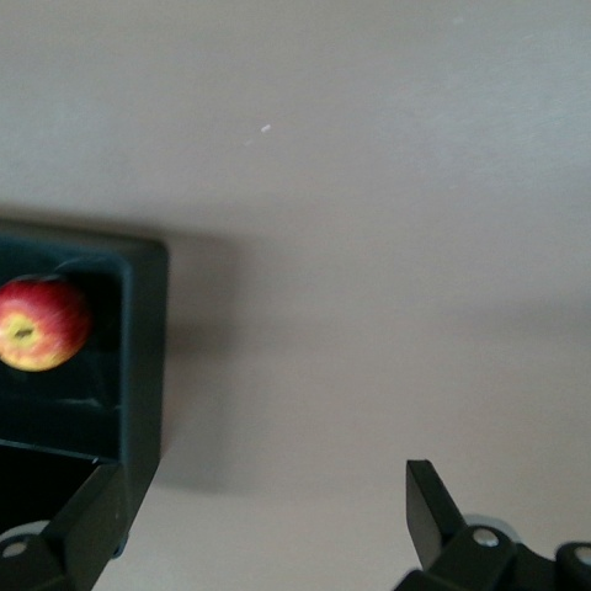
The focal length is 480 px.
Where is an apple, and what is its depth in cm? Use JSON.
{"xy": [37, 321], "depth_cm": 35.9}
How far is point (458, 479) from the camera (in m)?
0.434
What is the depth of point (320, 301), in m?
0.401
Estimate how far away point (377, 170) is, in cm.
36.8
